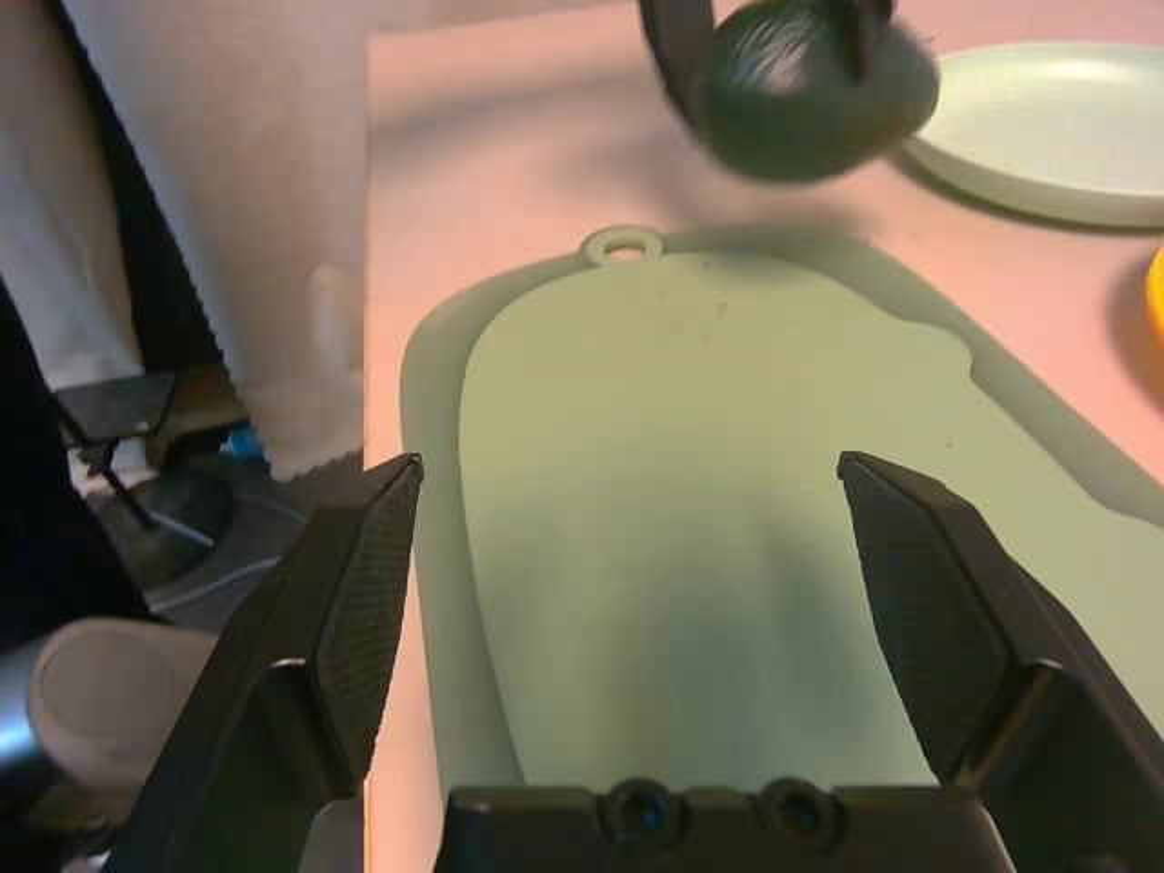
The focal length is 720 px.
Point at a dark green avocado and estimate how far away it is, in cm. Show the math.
Location: (782, 110)
Edge pixels: (695, 90), (937, 90)
Apparent size = 937 - 695 = 242 px
Physical size ≈ 7.9 cm
Depth = focal length * physical size / apparent size = 720 * 7.9 / 242 = 23.5 cm
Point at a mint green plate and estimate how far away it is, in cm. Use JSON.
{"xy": [644, 608], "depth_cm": 20.0}
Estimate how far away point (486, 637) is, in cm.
19.8
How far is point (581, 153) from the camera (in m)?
0.413
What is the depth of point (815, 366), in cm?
26.5
